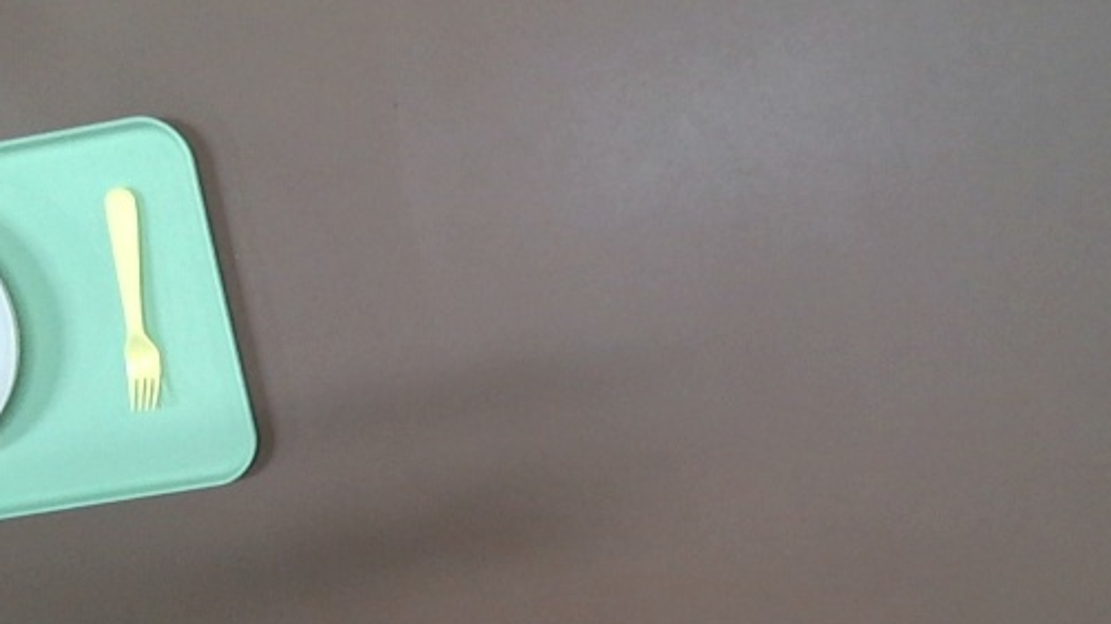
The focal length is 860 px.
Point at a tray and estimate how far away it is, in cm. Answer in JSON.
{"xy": [65, 448], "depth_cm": 63.4}
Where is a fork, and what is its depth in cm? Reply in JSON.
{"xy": [144, 359], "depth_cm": 61.9}
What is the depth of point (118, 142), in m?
0.594
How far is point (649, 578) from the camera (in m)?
0.642
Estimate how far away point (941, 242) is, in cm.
59.1
